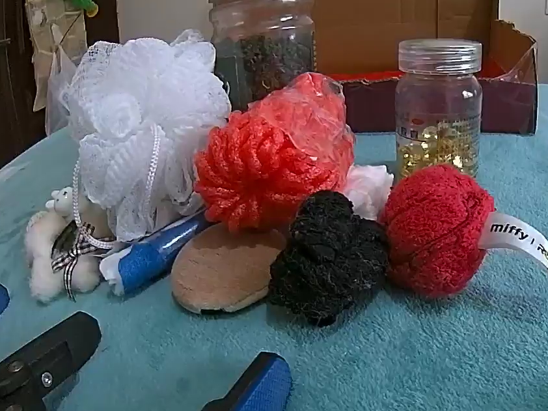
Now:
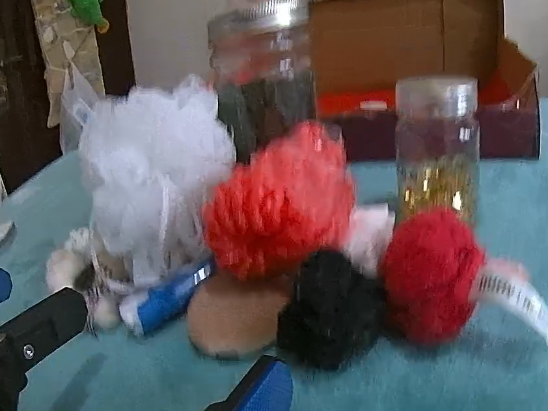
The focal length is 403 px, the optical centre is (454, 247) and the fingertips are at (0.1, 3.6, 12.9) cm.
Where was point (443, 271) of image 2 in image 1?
[450, 217]
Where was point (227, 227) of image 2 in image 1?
[221, 170]
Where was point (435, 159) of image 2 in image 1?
[436, 122]
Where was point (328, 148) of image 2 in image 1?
[329, 100]
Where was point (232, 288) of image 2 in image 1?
[222, 241]
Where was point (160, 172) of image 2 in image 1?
[152, 122]
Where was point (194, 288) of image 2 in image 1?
[181, 245]
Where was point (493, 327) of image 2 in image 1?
[499, 284]
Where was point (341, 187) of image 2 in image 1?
[341, 140]
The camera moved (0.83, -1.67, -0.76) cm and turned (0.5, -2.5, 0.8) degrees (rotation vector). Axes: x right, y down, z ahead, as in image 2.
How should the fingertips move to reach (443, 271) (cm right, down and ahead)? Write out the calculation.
In image 1: (450, 217)
Lens distortion: small
With the camera's turn undone = (450, 217) rotated by (-0.5, 2.5, -0.8) degrees = (467, 220)
Disparity in y = 220 - 271 = -51 px
Pixels from centre = 220 - 247 = -27 px
Depth = (focal length * move down - pixels from centre * move ahead) / disparity = (403 * (-1.67) - (-27) * (-0.76)) / (-51) = (-673.01 - 20.52) / (-51) = -693.53 / (-51) = 13.6 cm
Right of the camera = (x - centre x) * depth / focal length = (443 - 454) * 13.6 / 403 = -0.4 cm
Down from the camera = (y - centre y) * depth / focal length = (271 - 247) * 13.6 / 403 = 0.8 cm
Offset = (right, down, depth) - fingertips = (-0.4, 0.8, 13.6) - (0.1, 3.6, 12.9) = (-0.5, -2.8, 0.7) cm
Is that point where the fingertips would close? no
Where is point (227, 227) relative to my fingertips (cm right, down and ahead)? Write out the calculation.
In image 1: (221, 170)
Lens distortion: too large to triangulate
Estimated depth ≈ 13.7 cm
Right of the camera ≈ -8.7 cm
Down from the camera ≈ -0.7 cm
Offset = (right, down, depth) - fingertips = (-8.7, -0.7, 13.7) - (0.1, 3.6, 12.9) = (-8.8, -4.3, 0.8) cm
Is that point where the fingertips would close? no
